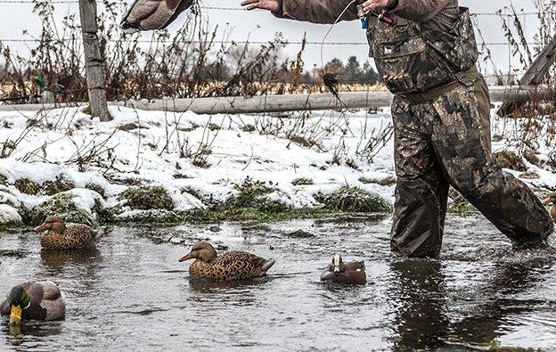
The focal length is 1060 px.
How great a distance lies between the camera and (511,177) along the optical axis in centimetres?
818

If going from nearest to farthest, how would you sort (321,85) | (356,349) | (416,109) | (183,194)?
(356,349)
(416,109)
(183,194)
(321,85)

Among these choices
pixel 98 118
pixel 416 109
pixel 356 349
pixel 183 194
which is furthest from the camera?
pixel 98 118

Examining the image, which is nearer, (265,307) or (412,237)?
(265,307)

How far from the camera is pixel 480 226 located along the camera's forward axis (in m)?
10.7

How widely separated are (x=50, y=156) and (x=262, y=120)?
12.3 ft

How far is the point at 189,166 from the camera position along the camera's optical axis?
12503 millimetres

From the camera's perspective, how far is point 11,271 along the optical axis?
7684mm

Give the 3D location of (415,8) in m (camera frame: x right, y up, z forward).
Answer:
(0.89, 1.08, 6.83)

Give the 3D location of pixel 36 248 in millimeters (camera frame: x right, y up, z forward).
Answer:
(-2054, -615, 8961)

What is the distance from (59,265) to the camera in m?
8.00

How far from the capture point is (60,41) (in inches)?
581

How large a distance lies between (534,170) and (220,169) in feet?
14.3

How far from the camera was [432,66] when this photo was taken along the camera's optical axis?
7634 millimetres

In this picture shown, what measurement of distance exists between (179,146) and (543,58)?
22.4ft

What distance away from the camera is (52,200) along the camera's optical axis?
421 inches

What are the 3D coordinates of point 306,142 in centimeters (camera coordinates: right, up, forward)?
(39, 46, 1422)

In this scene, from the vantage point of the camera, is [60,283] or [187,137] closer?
[60,283]

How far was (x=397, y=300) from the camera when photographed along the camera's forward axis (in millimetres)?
6472

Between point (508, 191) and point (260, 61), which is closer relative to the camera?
point (508, 191)

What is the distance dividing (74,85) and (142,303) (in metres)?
8.79

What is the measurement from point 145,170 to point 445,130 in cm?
516

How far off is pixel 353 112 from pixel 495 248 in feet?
25.0
